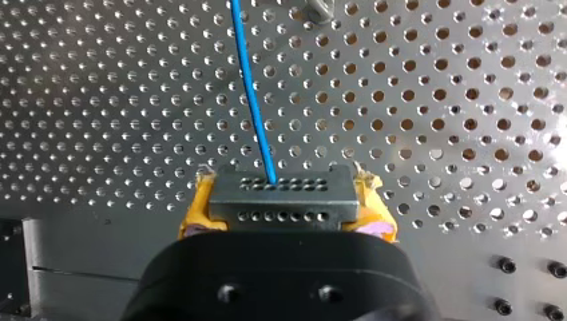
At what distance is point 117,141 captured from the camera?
0.350 metres

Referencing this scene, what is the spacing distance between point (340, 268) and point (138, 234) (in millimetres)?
313

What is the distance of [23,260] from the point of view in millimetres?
393

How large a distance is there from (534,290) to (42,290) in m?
0.428

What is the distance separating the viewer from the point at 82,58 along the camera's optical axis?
349 mm

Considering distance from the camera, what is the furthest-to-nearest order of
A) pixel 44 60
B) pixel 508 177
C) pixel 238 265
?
pixel 44 60
pixel 508 177
pixel 238 265

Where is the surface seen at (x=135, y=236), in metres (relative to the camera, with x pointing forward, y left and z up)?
(0.357, 0.130, -0.063)

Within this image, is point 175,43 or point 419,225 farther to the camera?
point 175,43

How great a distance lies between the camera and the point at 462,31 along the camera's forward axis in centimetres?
26.5

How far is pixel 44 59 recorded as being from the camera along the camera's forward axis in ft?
1.181

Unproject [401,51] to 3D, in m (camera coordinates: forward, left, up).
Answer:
(0.276, -0.082, 0.078)

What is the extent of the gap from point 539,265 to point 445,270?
0.059m

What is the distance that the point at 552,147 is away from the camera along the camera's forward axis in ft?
0.846

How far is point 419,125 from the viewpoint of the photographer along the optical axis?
279 millimetres

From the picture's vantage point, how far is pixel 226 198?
0.113 metres

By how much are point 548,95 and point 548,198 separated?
0.067 meters

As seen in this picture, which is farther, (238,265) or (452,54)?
(452,54)
